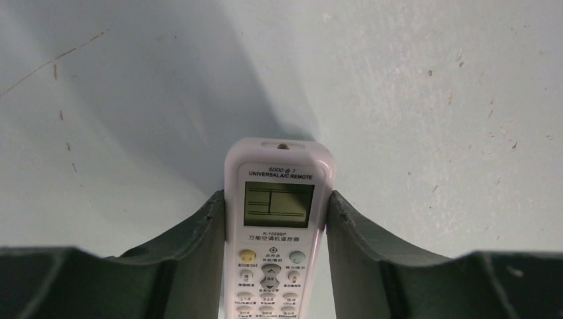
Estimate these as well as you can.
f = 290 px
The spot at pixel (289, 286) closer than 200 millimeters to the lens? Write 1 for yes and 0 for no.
1
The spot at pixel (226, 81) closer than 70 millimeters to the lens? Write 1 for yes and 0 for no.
0
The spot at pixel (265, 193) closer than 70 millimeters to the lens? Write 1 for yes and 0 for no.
0
